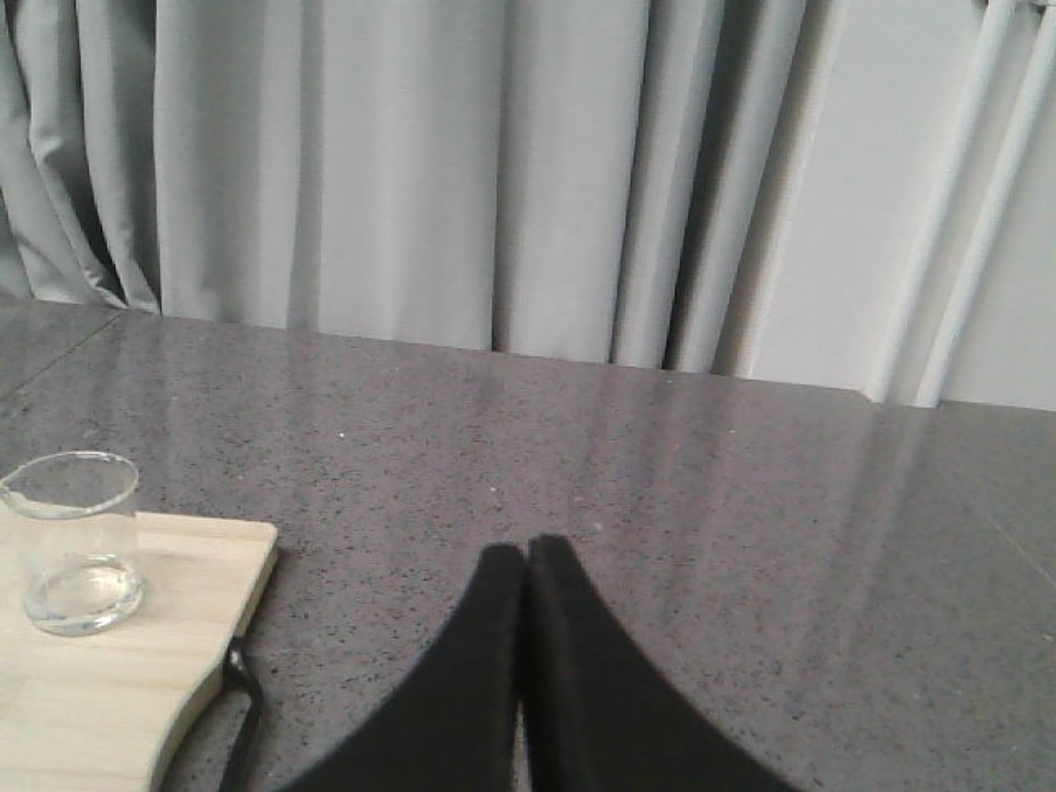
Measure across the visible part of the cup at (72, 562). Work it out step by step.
Real size ≈ 7.4 cm
Edges: (67, 453), (76, 634)
Size in pixels = √((76 - 67)² + (634 - 453)²) = 181 px
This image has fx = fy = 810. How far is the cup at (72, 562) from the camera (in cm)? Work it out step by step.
Distance = focal length · real size / size in pixels = 810 · 7.4 / 181 = 33.1 cm
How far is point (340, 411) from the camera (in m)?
0.58
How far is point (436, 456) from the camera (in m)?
0.54
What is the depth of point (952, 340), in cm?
71.4
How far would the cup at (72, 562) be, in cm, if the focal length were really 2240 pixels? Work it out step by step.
Distance = focal length · real size / size in pixels = 2240 · 7.4 / 181 = 91.6 cm
